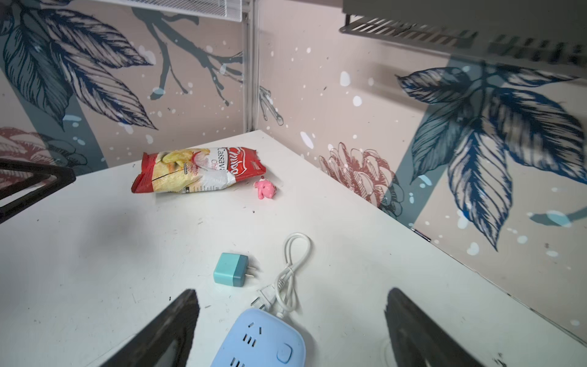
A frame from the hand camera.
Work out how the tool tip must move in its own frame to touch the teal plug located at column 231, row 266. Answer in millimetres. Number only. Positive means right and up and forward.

(-94, -175, 173)

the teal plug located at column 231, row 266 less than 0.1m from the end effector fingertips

No

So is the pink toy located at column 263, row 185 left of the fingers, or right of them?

left

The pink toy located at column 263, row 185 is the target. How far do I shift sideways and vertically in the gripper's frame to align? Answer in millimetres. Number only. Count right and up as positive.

(-62, -141)

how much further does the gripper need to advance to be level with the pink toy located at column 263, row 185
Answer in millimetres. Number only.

366

